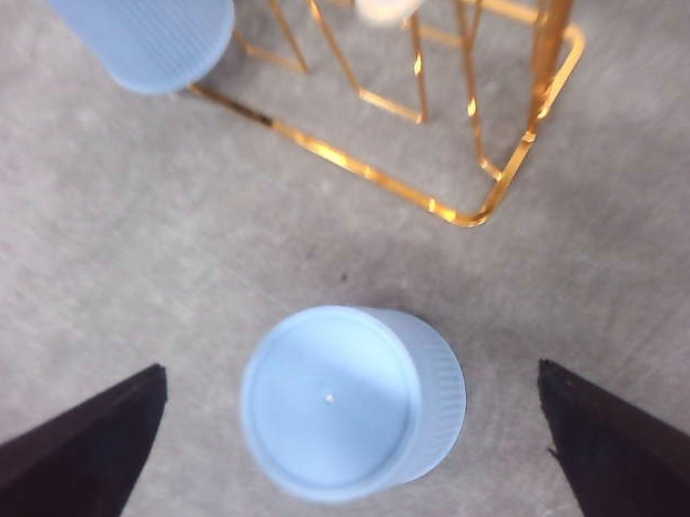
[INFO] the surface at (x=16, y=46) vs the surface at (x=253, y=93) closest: surface at (x=253, y=93)
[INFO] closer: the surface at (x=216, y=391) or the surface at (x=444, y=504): surface at (x=444, y=504)
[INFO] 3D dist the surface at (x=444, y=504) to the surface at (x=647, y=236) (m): 0.16
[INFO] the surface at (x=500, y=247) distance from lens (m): 0.26
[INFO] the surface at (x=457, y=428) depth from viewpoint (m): 0.24
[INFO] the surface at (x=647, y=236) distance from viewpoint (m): 0.24
